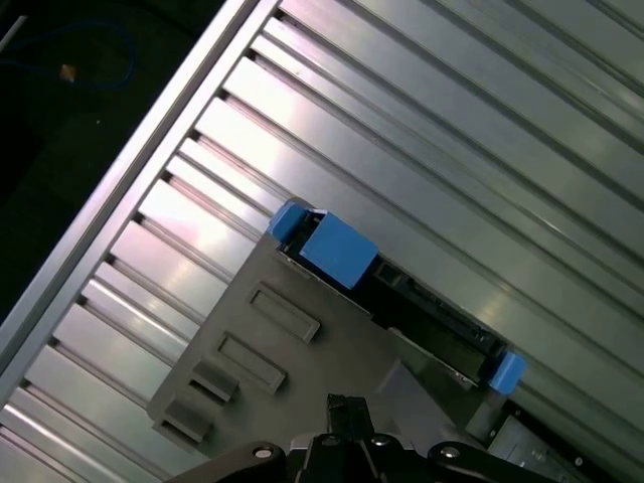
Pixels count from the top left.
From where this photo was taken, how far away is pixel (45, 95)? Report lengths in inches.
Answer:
Approximately 43.7 in
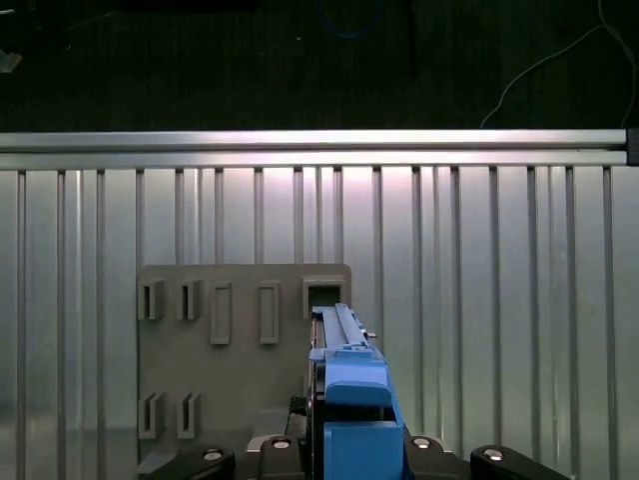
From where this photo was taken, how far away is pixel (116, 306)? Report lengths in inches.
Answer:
Approximately 15.4 in
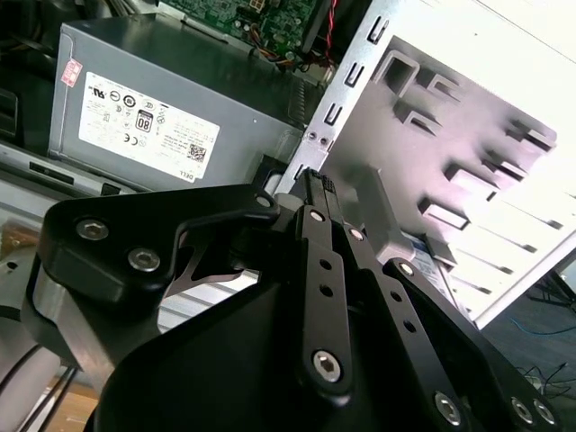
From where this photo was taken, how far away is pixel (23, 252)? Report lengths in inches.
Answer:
Approximately 18.0 in
